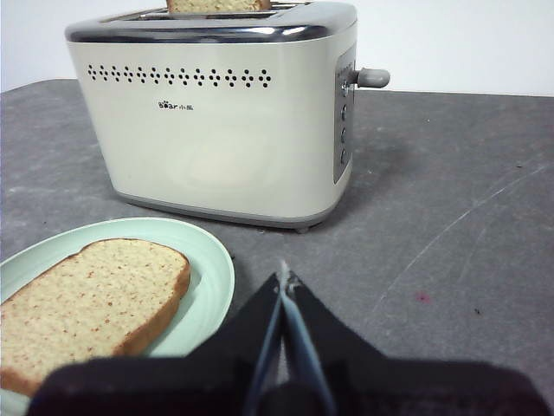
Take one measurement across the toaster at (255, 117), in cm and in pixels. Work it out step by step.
Actual size: about 24.3 cm
Endpoints: (93, 126), (352, 112)
Size in pixels = sqrt((352 - 93)^2 + (126 - 112)^2) = 259 px
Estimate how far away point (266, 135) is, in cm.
31.2
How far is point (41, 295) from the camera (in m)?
0.28
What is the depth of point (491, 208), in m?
0.39
